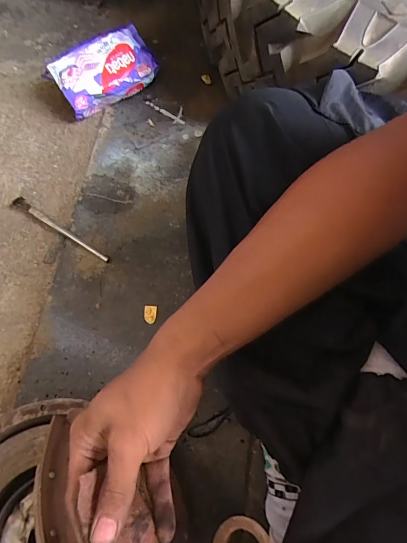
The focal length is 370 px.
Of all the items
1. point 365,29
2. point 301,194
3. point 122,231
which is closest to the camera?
point 301,194

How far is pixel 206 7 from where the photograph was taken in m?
0.514

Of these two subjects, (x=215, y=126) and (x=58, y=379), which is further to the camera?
(x=58, y=379)

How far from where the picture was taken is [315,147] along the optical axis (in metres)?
0.305

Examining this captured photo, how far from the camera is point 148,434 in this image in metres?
0.249

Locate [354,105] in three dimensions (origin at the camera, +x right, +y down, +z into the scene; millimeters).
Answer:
(138, -152, 334)

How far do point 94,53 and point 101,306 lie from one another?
377 millimetres

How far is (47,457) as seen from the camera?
34.9 cm

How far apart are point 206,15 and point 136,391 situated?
0.520m

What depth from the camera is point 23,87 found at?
1.990 feet

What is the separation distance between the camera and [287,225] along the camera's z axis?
26.6 centimetres

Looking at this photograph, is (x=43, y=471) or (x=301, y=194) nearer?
(x=301, y=194)

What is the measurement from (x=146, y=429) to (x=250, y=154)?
9.35 inches

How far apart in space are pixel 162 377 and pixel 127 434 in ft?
0.140

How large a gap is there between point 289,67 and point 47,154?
37.6 cm

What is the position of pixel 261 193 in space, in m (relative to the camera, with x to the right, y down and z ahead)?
(0.050, -0.068, 0.318)

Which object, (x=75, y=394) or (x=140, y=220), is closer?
(x=75, y=394)

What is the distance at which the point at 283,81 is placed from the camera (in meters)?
0.441

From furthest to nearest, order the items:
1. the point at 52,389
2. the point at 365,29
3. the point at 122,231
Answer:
the point at 122,231 → the point at 52,389 → the point at 365,29

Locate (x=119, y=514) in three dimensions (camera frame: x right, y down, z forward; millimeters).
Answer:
(-55, 159, 239)

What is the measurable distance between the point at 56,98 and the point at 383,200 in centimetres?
55.7

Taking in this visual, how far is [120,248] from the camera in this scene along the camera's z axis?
51.5 cm

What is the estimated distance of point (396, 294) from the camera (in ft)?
1.056
